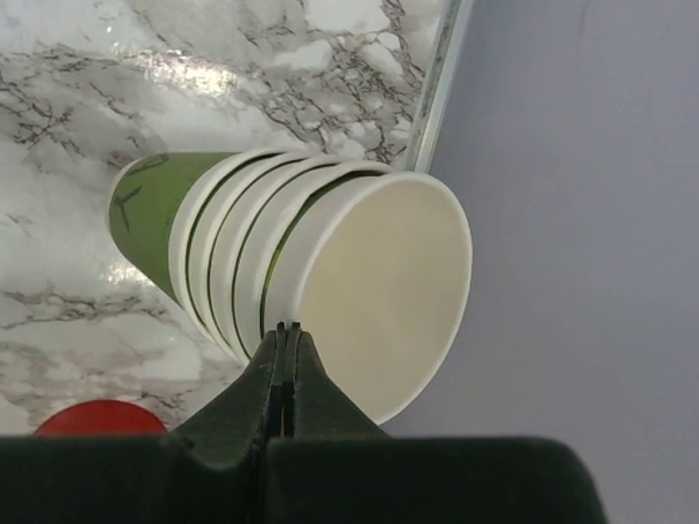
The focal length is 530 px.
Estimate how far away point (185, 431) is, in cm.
7.9
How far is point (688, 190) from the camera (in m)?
0.255
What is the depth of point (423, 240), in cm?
19.3
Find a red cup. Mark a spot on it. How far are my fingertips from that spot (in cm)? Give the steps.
Where the fingertips would meet: pixel (290, 341), depth ≈ 14.9 cm
Red cup: pixel (94, 416), depth ≈ 36.3 cm
Forward = object depth - fingertip depth = 36.3 - 14.9 = 21.4 cm
Right of the fingertips ≈ -14.4 cm
Down from the fingertips ≈ 8.1 cm
Distance = √(forward² + right² + down²) = √(21.4² + (-14.4)² + 8.1²) = 27.0 cm
